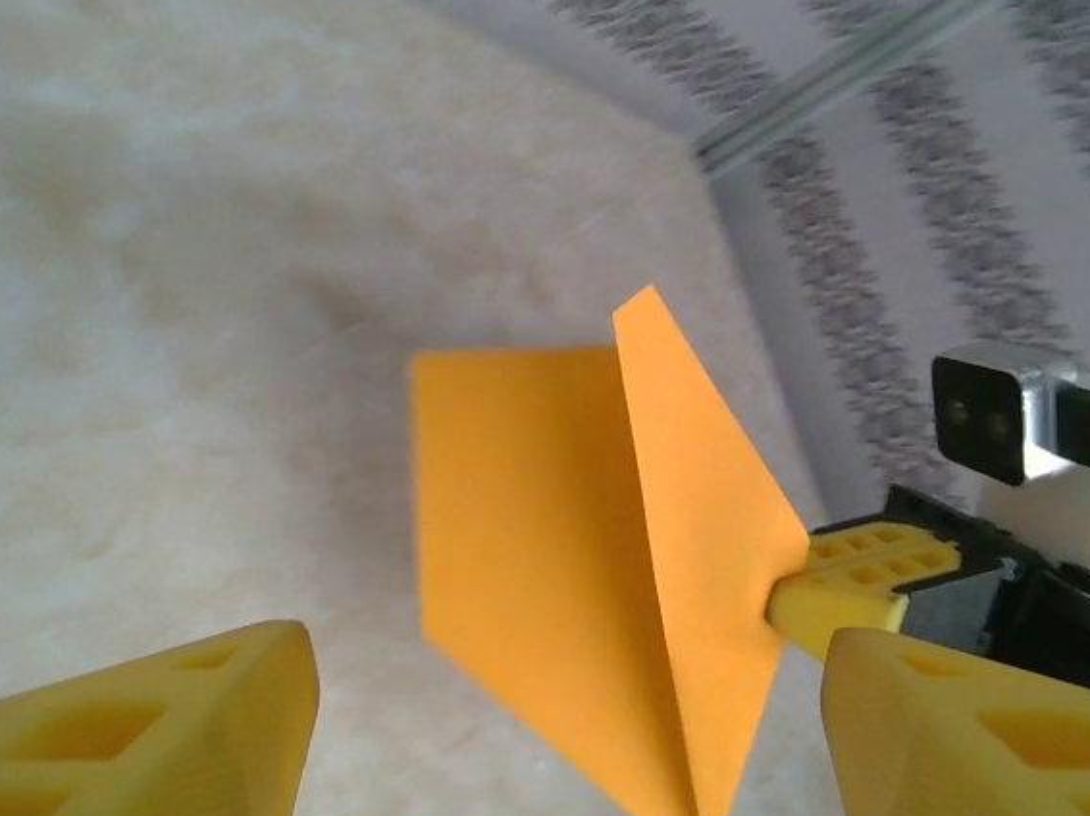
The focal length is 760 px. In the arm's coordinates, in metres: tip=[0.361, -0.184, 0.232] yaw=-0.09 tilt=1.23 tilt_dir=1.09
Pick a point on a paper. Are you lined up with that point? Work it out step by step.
Paper: at (596, 576)
Spot straight below the gripper: (4, 794)
Error right in the image ~ 0.107 m
Error up in the image ~ 0.063 m
Image right, in the arm's axes = (cos(yaw), sin(yaw)) = (cos(-0.09), sin(-0.09)) = (0.996, -0.090)
Image up, in the arm's axes = (-sin(yaw), cos(yaw)) = (0.090, 0.996)
Move = error right * image right + error up * image up = 0.107 * (0.996, -0.090) + 0.063 * (0.090, 0.996) = (0.112, 0.053) m
Target = tip + move = (0.361, -0.184) + (0.112, 0.053) = (0.473, -0.131) m
Distance to move = sqrt(0.112**2 + 0.053**2) = 0.124 m
Lined up (within 0.02 m)? 0.124 >= 0.02, so no
